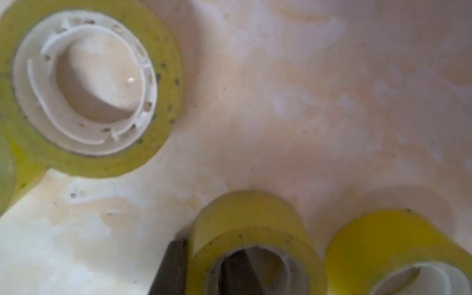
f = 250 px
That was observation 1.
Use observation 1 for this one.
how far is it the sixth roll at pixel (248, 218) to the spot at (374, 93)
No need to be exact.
around 0.06 metres

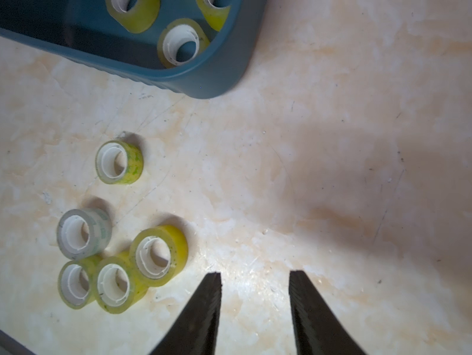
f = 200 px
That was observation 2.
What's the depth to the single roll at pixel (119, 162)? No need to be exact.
around 0.22 metres

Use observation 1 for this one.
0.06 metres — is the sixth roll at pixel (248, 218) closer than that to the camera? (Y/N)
N

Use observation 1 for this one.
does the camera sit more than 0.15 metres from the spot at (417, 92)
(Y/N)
N

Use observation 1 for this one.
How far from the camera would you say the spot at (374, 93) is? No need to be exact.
around 0.09 metres

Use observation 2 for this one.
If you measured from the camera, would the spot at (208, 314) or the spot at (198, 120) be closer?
the spot at (208, 314)

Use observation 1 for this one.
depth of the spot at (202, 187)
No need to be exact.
around 0.09 metres

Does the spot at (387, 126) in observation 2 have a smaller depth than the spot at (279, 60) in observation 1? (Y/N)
N

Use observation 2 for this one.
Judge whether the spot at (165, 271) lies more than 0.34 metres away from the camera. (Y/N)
N

